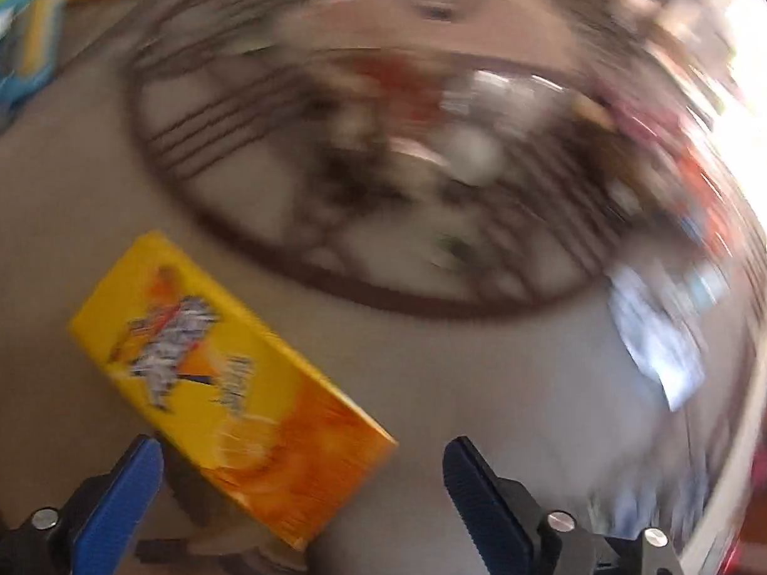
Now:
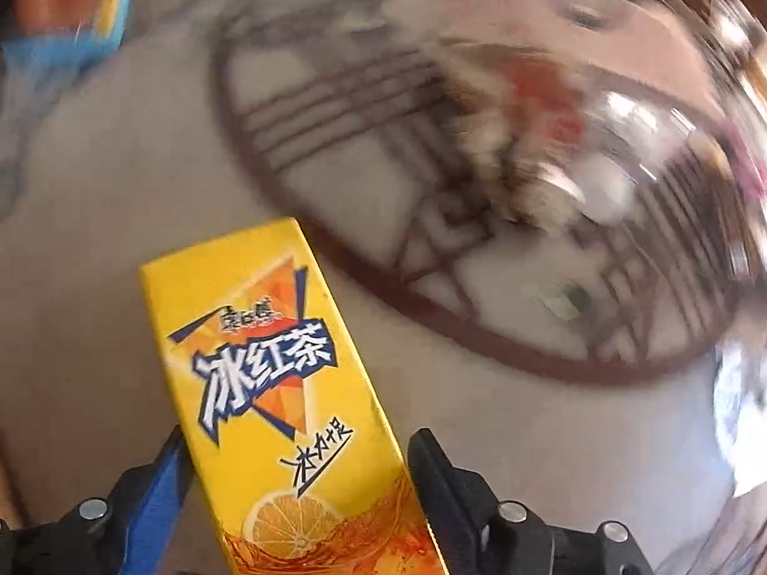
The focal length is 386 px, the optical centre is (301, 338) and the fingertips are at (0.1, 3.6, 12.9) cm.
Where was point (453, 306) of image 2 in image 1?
[341, 269]
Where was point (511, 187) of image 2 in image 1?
[379, 165]
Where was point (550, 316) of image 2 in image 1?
[434, 268]
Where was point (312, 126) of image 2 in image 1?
[212, 140]
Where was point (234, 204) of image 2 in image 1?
[151, 214]
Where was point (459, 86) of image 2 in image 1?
[329, 88]
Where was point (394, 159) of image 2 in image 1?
[282, 158]
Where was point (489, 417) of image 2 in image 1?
[387, 359]
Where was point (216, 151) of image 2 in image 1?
[131, 172]
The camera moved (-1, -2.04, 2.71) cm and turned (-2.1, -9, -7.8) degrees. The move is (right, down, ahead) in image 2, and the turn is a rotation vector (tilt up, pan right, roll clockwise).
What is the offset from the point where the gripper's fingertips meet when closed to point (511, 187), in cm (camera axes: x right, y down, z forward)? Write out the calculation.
Match in image 1: (379, 165)
Lens distortion: too large to triangulate
Estimated depth ≈ 13.5 cm
Right of the camera ≈ 8.8 cm
Down from the camera ≈ -6.3 cm
Offset = (right, down, depth) - fingertips = (8.8, -6.3, 13.5) - (0.1, 3.6, 12.9) = (8.7, -9.9, 0.6) cm
Would the fingertips close on that exact spot? no
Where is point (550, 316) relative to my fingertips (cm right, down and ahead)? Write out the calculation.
Match in image 1: (434, 268)
Lens distortion: large, but it mostly cancels out here
With the camera's turn undone = (434, 268) rotated by (2.1, 9, 7.8) degrees = (518, 272)
Parallax in y = 272 - 316 = -44 px
Pixels from centre = 272 - 338 = -66 px
Depth = (focal length · move down - pixels from centre · move ahead) / parallax = (386 · (-2.04) - (-66) · 2.71) / (-44) = (-787.44 - (-178.86)) / (-44) = -608.58 / (-44) = 13.8 cm
Right of the camera ≈ 10.6 cm
Down from the camera ≈ -0.9 cm
Offset = (right, down, depth) - fingertips = (10.6, -0.9, 13.8) - (0.1, 3.6, 12.9) = (10.5, -4.5, 0.9) cm
Would the fingertips close on that exact spot? no
